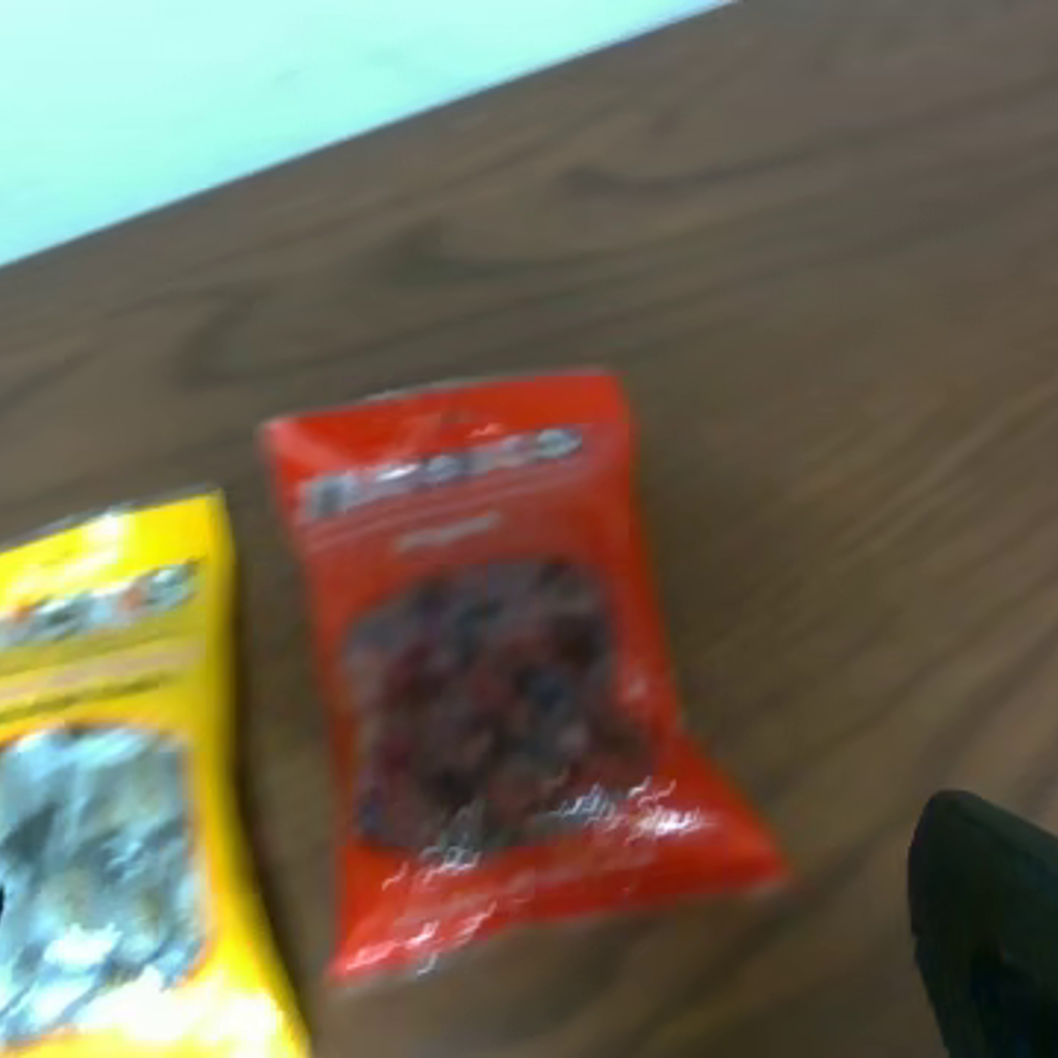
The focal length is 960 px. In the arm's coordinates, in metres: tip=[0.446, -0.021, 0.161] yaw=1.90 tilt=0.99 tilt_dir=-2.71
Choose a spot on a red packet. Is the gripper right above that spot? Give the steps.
Red packet: pixel (542, 809)
Where the gripper would land: (531, 1015)
Gap right in the image ~ 0.006 m
Gap up in the image ~ 0.042 m
Image right, in the arm's axes = (cos(yaw), sin(yaw)) = (cos(1.90), sin(1.90)) = (-0.323, 0.946)
Image up, in the arm's axes = (-sin(yaw), cos(yaw)) = (-0.946, -0.323)
Move = gap right * image right + gap up * image up = 0.006 * (-0.323, 0.946) + 0.042 * (-0.946, -0.323) = (-0.042, -0.008) m
New position = tip + move = (0.446, -0.021) + (-0.042, -0.008) = (0.404, -0.029) m
Distance to move = sqrt((-0.042)**2 + (-0.008)**2) = 0.043 m
Lined up (within 0.02 m)? 0.043 >= 0.02, so no
